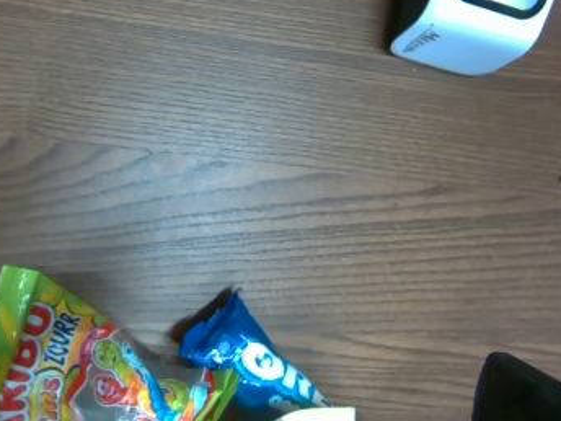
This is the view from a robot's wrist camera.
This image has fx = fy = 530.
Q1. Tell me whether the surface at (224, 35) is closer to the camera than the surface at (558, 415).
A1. no

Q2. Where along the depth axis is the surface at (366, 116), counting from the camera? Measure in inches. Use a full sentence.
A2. The image puts the surface at (366, 116) at a depth of 16.7 inches.

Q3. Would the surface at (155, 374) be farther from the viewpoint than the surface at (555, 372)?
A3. no

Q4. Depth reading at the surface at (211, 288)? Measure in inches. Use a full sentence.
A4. From the viewpoint of this photo, the surface at (211, 288) is 15.0 inches away.

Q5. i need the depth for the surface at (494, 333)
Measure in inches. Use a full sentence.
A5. In this image, the depth of the surface at (494, 333) is roughly 18.2 inches.

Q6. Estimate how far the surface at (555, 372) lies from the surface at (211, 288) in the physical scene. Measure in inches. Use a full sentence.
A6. A string stretched from the surface at (211, 288) to the surface at (555, 372) would measure 11.8 inches.

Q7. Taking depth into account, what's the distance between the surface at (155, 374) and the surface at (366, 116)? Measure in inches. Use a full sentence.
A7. The real-world distance between the surface at (155, 374) and the surface at (366, 116) is approximately 9.7 inches.

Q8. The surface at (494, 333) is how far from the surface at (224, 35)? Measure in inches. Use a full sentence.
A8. As the crow flies, the surface at (224, 35) to the surface at (494, 333) is 12.6 inches.

